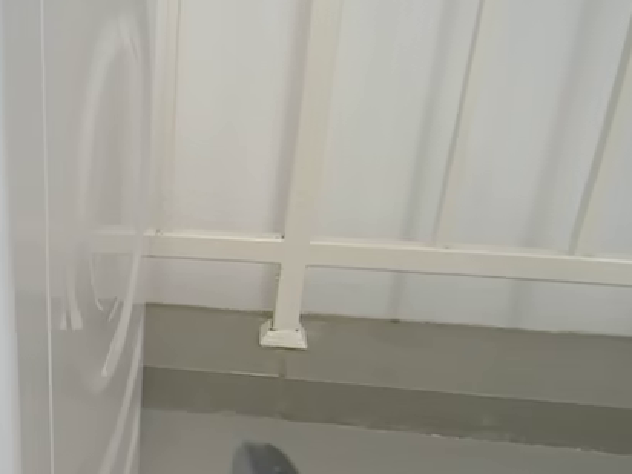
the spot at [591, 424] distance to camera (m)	1.22
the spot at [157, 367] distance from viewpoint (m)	1.18
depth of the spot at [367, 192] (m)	1.38
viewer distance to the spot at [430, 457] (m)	1.15
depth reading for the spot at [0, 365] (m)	0.29
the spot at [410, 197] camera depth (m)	1.38
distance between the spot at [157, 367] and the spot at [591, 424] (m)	0.63
